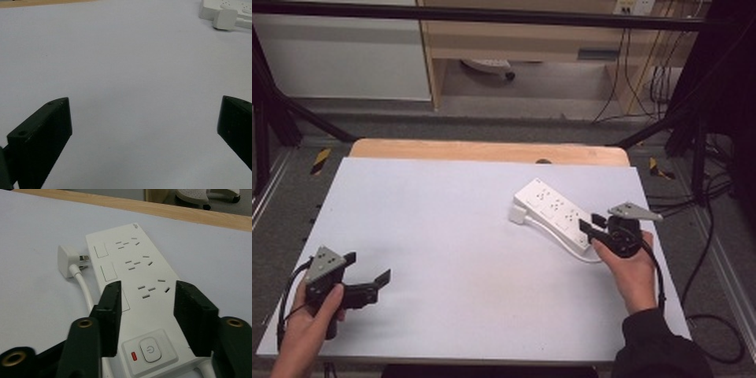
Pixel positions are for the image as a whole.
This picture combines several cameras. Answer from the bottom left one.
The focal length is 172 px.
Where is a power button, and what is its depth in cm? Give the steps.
Position in the image: (150, 350)
Edge pixels: (145, 338), (155, 361)
Apparent span = √((155 - 145)² + (361 - 338)²) = 25 px
Real span ≈ 1.9 cm
Distance from the camera = focal length × real span / apparent span = 172 × 1.9 / 25 = 13.1 cm
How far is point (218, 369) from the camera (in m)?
0.064
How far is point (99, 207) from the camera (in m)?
0.372
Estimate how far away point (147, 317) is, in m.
0.155
